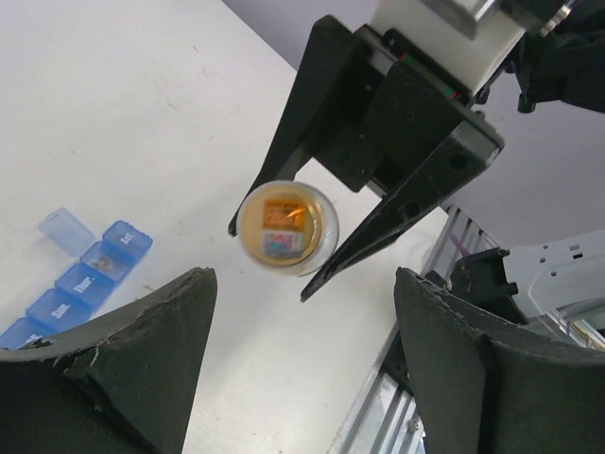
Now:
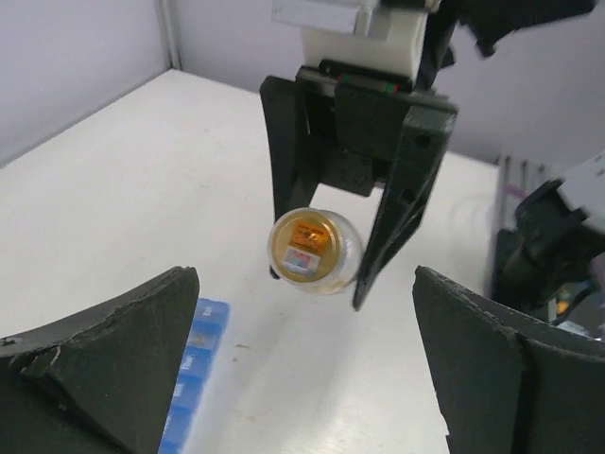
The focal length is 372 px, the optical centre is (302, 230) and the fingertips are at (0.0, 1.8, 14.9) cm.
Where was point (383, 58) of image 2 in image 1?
[457, 58]
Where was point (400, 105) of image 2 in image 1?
[453, 114]
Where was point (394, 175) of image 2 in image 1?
[408, 183]
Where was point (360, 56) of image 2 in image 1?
[434, 44]
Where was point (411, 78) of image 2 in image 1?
[472, 93]
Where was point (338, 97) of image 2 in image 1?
[390, 77]
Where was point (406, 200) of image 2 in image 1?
[406, 213]
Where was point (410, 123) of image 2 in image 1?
[457, 137]
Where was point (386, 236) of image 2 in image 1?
[370, 240]
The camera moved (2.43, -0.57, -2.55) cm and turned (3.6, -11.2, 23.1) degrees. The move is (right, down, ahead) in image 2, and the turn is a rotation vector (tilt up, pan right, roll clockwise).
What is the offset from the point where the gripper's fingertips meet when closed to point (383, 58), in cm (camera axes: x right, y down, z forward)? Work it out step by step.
Same point in image 1: (457, 58)
Lens distortion: small
With the camera's turn undone = (457, 58) rotated by (-3.6, 11.2, -23.1) degrees = (458, 8)
Disparity in x = 458 − 383 = 75 px
Pixels from centre = 458 − 302 = 156 px
Depth = (focal length × move right − pixels from centre × move ahead) / disparity = (372 × 2.43 − 156 × (-2.55)) / 75 = (903.96 − (-397.8)) / 75 = 1301.76 / 75 = 17.4 cm
Right of the camera = (x − centre x) × depth / focal length = (383 − 302) × 17.4 / 372 = 3.8 cm
Down from the camera = (y − centre y) × depth / focal length = (58 − 230) × 17.4 / 372 = -8.0 cm
Offset = (right, down, depth) − fingertips = (3.8, -8.0, 17.4) − (0.0, 1.8, 14.9) = (3.8, -9.8, 2.5) cm
Between the fingers? no
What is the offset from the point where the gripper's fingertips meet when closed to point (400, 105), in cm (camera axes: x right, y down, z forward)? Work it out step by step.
Same point in image 1: (453, 114)
Lens distortion: small
With the camera's turn undone = (453, 114) rotated by (-3.6, 11.2, -23.1) degrees = (479, 62)
Disparity in x = 479 − 400 = 79 px
Pixels from centre = 479 − 302 = 177 px
Depth = (focal length × move right − pixels from centre × move ahead) / disparity = (372 × 2.43 − 177 × (-2.55)) / 79 = (903.96 − (-451.35)) / 79 = 1355.31 / 79 = 17.2 cm
Right of the camera = (x − centre x) × depth / focal length = (400 − 302) × 17.2 / 372 = 4.5 cm
Down from the camera = (y − centre y) × depth / focal length = (105 − 230) × 17.2 / 372 = -5.8 cm
Offset = (right, down, depth) − fingertips = (4.5, -5.8, 17.2) − (0.0, 1.8, 14.9) = (4.5, -7.6, 2.3) cm
Between the fingers? no
